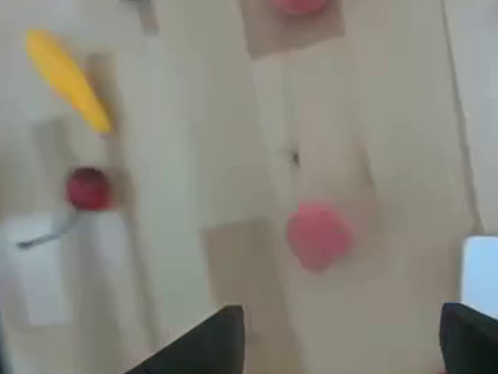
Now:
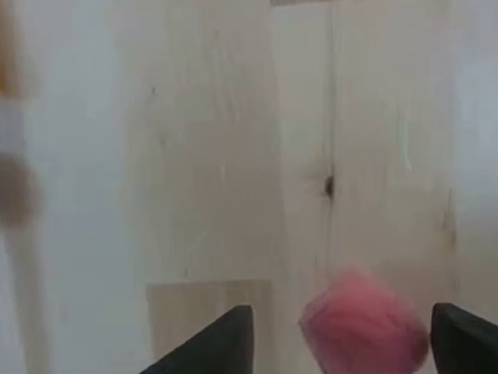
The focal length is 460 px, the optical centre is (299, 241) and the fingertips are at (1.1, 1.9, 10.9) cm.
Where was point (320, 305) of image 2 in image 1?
[294, 222]
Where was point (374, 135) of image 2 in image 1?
[316, 125]
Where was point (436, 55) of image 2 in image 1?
[346, 76]
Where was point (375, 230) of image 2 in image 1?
[324, 178]
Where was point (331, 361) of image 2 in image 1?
[302, 253]
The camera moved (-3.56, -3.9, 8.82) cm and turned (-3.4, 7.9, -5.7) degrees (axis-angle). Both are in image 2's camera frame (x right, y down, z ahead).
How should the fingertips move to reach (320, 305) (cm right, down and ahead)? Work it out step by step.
Match in image 1: (294, 222)
Lens distortion: small
Without the rotation = (294, 222) rotated by (3.4, -7.9, 5.7) degrees = (233, 191)
Disparity in y = 191 - 305 = -114 px
Pixels from centre = 191 - 241 = -50 px
Depth = (focal length * move down - pixels from centre * move ahead) / disparity = (460 * (-3.9) - (-50) * 8.82) / (-114) = (-1794 - (-441)) / (-114) = -1353 / (-114) = 11.9 cm
Right of the camera = (x - centre x) * depth / focal length = (320 - 299) * 11.9 / 460 = 0.5 cm
Down from the camera = (y - centre y) * depth / focal length = (305 - 241) * 11.9 / 460 = 1.7 cm
Offset = (right, down, depth) - fingertips = (0.5, 1.7, 11.9) - (1.1, 1.9, 10.9) = (-0.6, -0.2, 1.0) cm
Between the fingers? maybe
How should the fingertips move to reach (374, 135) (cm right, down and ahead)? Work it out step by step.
Match in image 1: (316, 125)
Lens distortion: small
Without the rotation = (316, 125) rotated by (3.4, -7.9, 5.7) degrees = (265, 94)
Disparity in x = 265 - 374 = -109 px
Pixels from centre = 265 - 299 = -34 px
Depth = (focal length * move right - pixels from centre * move ahead) / disparity = (460 * (-3.56) - (-34) * 8.82) / (-109) = (-1637.6 - (-299.88)) / (-109) = -1337.72 / (-109) = 12.3 cm
Right of the camera = (x - centre x) * depth / focal length = (374 - 299) * 12.3 / 460 = 2.0 cm
Down from the camera = (y - centre y) * depth / focal length = (135 - 241) * 12.3 / 460 = -2.8 cm
Offset = (right, down, depth) - fingertips = (2.0, -2.8, 12.3) - (1.1, 1.9, 10.9) = (0.9, -4.7, 1.4) cm
Between the fingers? no
